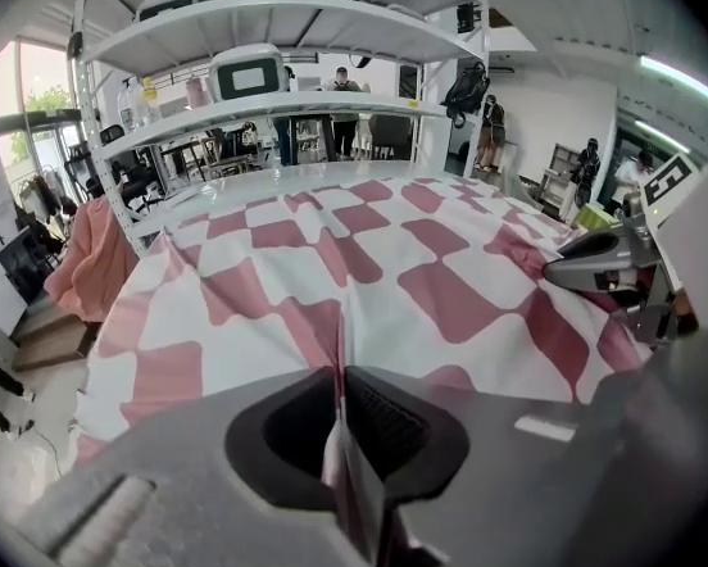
- What's the range from the camera to the surface at (x=422, y=153) (centimetres)?
= 145
- Which is closer to where the photo was taken from, the surface at (x=380, y=132) or the surface at (x=493, y=149)?
= surface at (x=380, y=132)
- Please report the distance between the lens and the surface at (x=296, y=126). Measure in centimetres.
= 138
